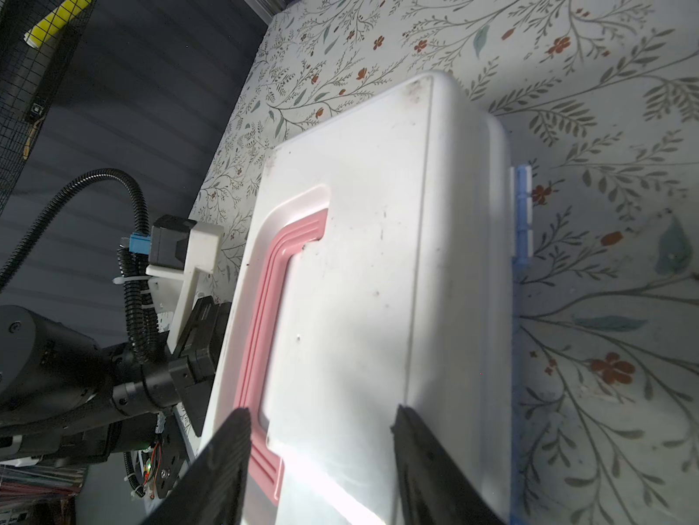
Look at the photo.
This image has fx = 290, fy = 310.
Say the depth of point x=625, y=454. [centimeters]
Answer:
Approximately 16.0 cm.
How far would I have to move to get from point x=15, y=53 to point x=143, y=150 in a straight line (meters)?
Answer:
That's roughly 0.210 m.
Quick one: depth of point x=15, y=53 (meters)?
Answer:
I'd say 0.407 m.
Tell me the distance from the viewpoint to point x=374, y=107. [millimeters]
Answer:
The depth is 146 mm.
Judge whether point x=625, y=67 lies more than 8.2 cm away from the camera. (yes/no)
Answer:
yes
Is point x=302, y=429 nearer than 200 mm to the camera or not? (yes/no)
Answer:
yes
